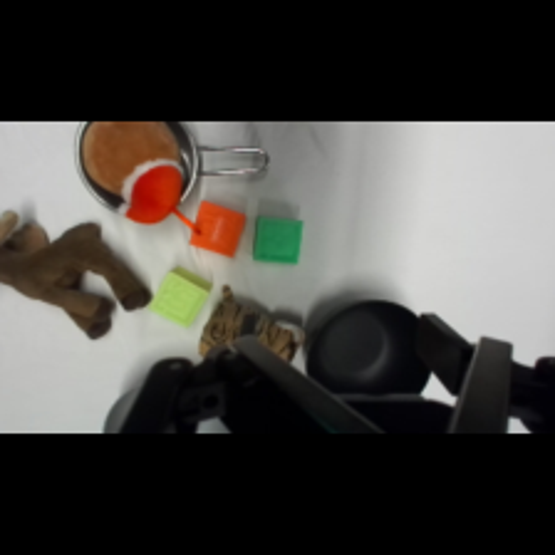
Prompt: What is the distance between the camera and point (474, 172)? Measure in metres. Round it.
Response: About 0.43 m from the camera.

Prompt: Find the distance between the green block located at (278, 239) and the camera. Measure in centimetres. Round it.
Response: 38 cm from the camera.

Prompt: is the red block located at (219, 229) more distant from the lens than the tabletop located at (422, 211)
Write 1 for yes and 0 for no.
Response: 0

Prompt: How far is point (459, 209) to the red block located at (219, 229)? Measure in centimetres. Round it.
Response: Approximately 34 cm.

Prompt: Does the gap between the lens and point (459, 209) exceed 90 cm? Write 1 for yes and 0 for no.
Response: 0

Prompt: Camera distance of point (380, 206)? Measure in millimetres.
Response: Maybe 423 mm.

